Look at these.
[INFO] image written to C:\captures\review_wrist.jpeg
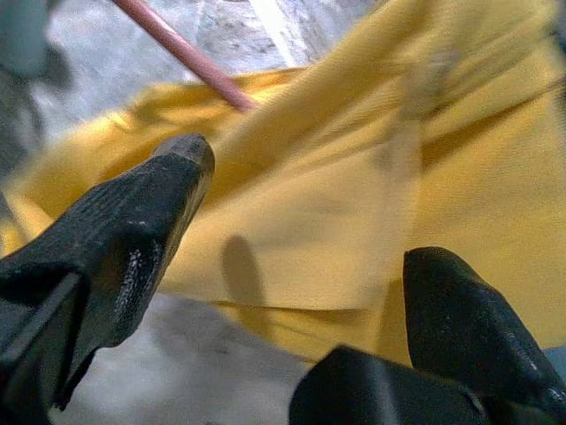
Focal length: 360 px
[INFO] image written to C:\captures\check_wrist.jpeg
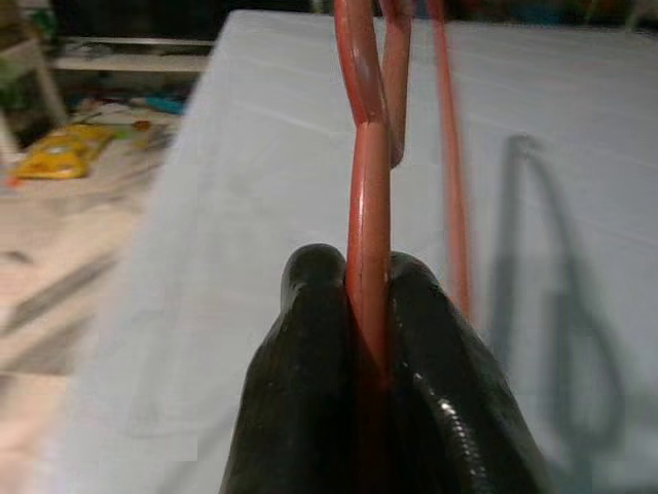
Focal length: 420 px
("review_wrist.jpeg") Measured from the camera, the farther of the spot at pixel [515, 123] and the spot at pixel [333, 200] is the spot at pixel [333, 200].
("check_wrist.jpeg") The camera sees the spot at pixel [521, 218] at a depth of 0.258 m.
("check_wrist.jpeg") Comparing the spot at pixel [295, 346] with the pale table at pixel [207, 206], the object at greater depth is the pale table at pixel [207, 206].
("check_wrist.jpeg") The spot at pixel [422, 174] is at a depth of 0.296 m.
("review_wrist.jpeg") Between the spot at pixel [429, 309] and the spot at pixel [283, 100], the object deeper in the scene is the spot at pixel [283, 100].
